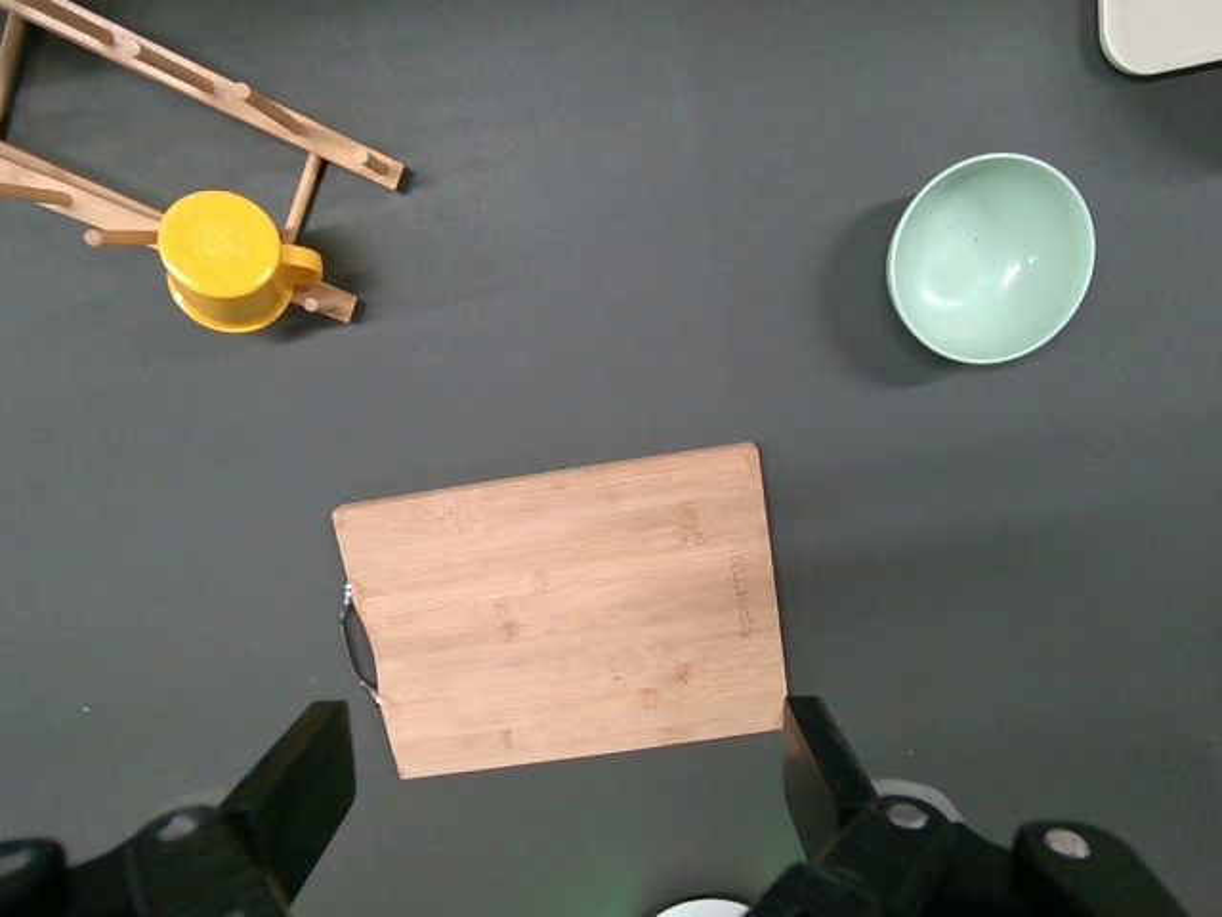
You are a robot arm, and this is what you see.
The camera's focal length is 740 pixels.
Q1. Can I get the width of the wooden cutting board, in cm? No need to be exact. Don't use digits.
A1. Thirty-two centimetres

Q2. How far does the wooden rack lie from the point of view of this shot, in cm? No need to be exact. Don't use digits.
A2. Fifty-two centimetres

Q3. what's the real distance the yellow cup at x=231, y=272 to the wooden cutting board at x=575, y=612
(Unit: cm) No need to be exact. Don't use digits.
A3. Thirty-four centimetres

Q4. What depth would a depth sensor at the camera report for the mint-green bowl, in cm? No need to be exact. Don't use digits.
A4. Fifty-three centimetres

